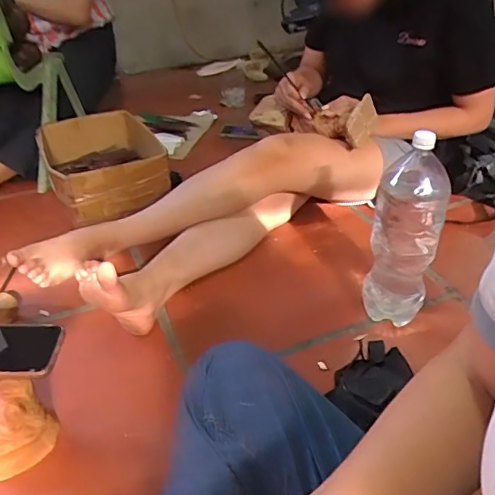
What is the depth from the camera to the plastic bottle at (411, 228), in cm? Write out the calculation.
Edges: (427, 130), (386, 319)
Actual size parallel to the image plane: about 30.7 cm
Size in pixels = sqrt((427 - 386)^2 + (319 - 130)^2) = 193 px
Focal length: about 510 px
Distance = focal length * actual size / size in pixels = 510 * 30.7 / 193 = 81.1 cm
